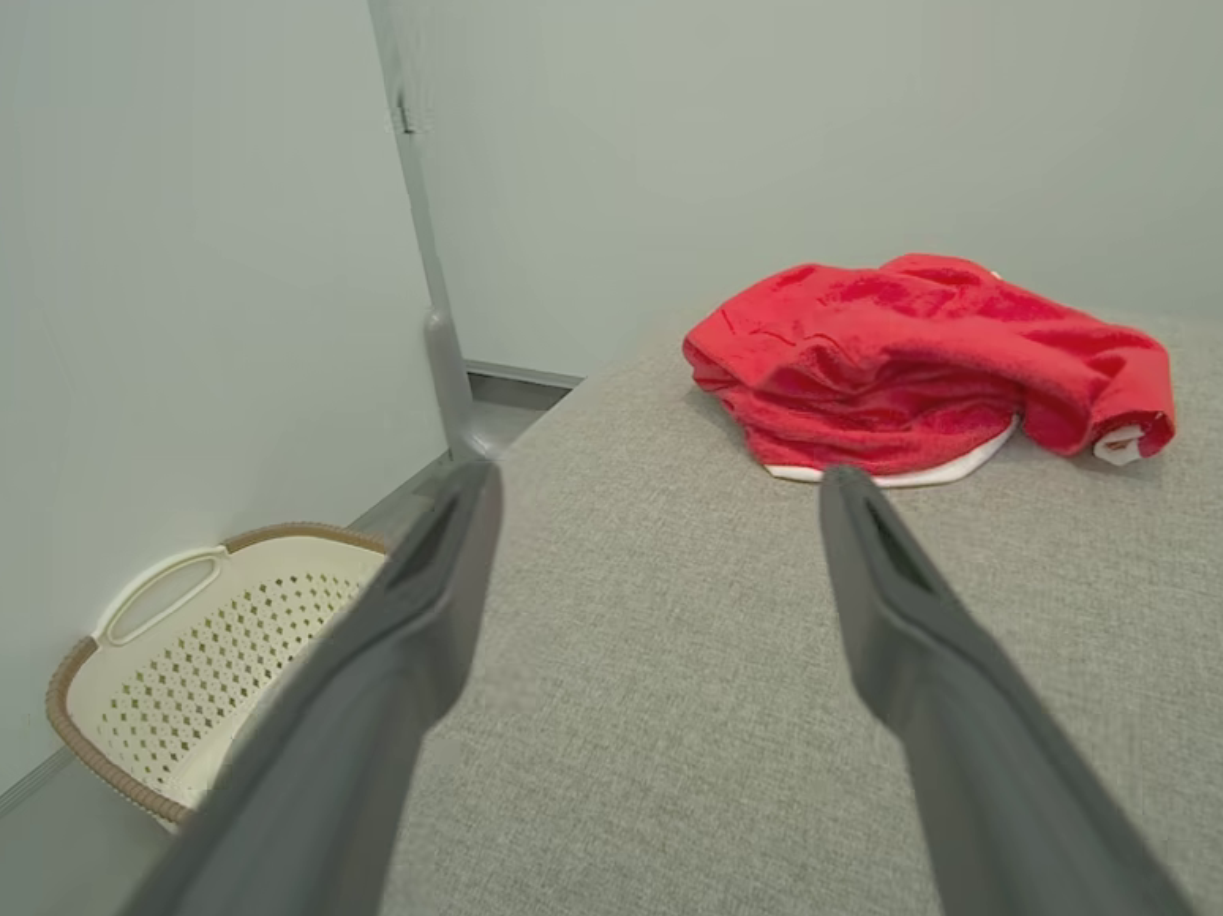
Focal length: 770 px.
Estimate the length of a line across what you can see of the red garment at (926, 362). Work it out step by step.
Actual size ≈ 21.2 cm
Edge pixels: (696, 379), (1161, 345)
Apparent size = √((1161 − 696)² + (379 − 345)²) = 466 px
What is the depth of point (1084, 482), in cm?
31.6
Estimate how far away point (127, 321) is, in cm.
55.1
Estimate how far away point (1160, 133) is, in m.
0.67
